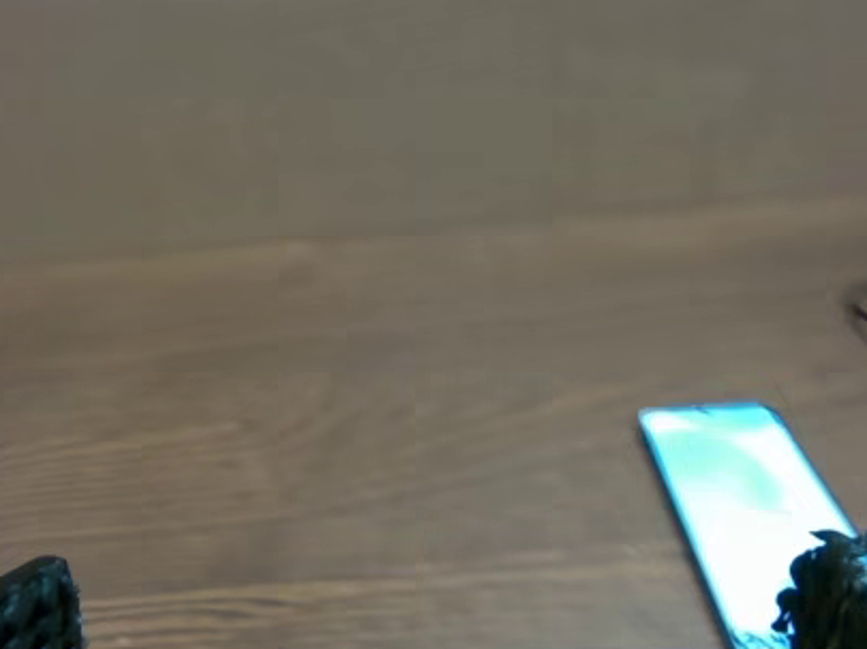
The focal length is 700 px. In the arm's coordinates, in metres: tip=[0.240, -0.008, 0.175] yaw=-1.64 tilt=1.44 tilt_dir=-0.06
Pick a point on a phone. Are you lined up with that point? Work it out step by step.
Phone: pixel (750, 495)
Where the gripper would land, going straight down: below the image
Gap right in the image ~ 0.156 m
Gap up in the image ~ 0.180 m
Image right, in the arm's axes = (cos(yaw), sin(yaw)) = (cos(-1.64), sin(-1.64)) = (-0.069, -0.998)
Image up, in the arm's axes = (-sin(yaw), cos(yaw)) = (0.998, -0.069)
Move = gap right * image right + gap up * image up = 0.156 * (-0.069, -0.998) + 0.180 * (0.998, -0.069) = (0.169, -0.168) m
Goal = tip + move = (0.240, -0.008) + (0.169, -0.168) = (0.409, -0.176) m
Length of the move = sqrt(0.169**2 + (-0.168)**2) = 0.238 m
Lined up (within 0.02 m)? 0.238 >= 0.02, so no
